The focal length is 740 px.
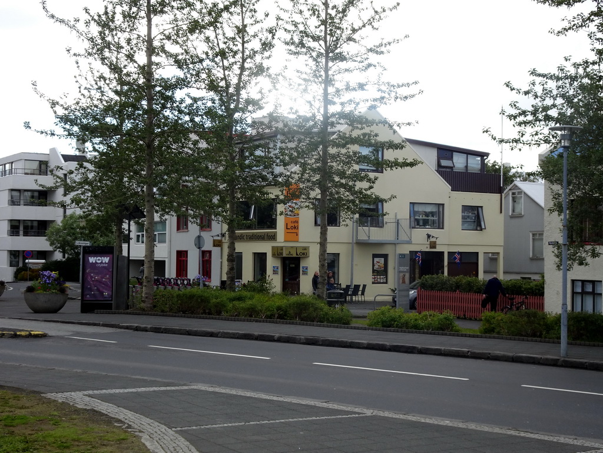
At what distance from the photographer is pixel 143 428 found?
23.9ft

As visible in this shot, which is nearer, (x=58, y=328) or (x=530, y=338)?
(x=530, y=338)

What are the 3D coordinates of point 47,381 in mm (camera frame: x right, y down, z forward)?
(-3692, 2260, 10766)

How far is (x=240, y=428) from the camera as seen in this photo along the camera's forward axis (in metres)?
7.57

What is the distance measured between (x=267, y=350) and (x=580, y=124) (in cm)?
884

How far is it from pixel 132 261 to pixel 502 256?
30.4 metres

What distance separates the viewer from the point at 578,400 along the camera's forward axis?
33.8ft

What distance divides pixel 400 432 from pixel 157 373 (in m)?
5.69

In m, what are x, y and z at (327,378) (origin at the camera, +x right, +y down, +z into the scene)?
(0.41, 2.45, 11.88)

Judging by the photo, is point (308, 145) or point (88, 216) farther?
point (88, 216)

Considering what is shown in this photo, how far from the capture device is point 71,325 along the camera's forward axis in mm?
22953

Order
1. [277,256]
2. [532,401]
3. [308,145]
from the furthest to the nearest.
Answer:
1. [277,256]
2. [308,145]
3. [532,401]

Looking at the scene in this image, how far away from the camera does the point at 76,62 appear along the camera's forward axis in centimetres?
2647

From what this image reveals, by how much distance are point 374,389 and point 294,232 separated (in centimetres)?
3021

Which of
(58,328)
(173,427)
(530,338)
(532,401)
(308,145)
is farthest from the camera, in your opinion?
(308,145)

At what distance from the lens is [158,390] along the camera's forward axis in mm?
10016

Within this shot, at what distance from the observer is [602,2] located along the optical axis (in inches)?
575

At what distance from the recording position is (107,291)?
2730 cm

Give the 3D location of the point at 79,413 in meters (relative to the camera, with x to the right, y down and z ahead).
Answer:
(-2.42, 2.03, 8.05)

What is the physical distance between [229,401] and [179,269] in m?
41.6

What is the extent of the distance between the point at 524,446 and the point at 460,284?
24614mm

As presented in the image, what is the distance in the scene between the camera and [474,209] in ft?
153

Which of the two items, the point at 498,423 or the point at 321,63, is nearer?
the point at 498,423
